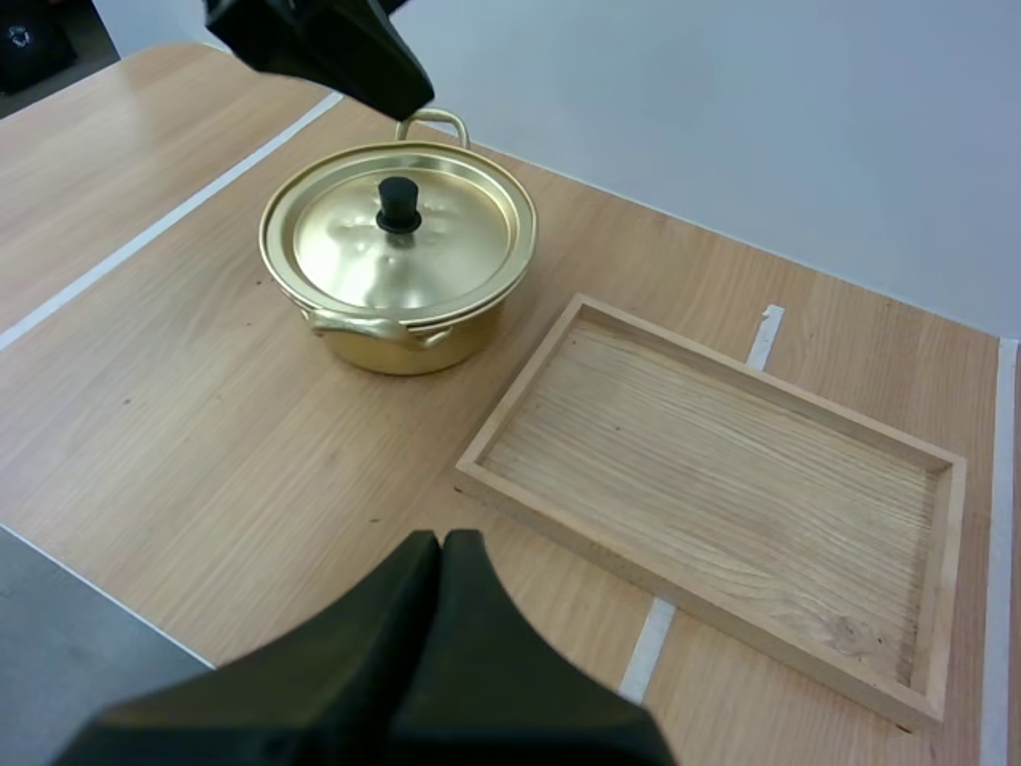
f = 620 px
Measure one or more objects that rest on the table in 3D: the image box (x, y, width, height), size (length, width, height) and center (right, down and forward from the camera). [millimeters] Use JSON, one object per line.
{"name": "wooden tray", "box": [458, 297, 509, 432], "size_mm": [256, 164, 25], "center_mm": [119, 55, 358]}
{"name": "gold metal pot", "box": [260, 110, 278, 265], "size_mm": [164, 163, 99], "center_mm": [-68, -83, 402]}

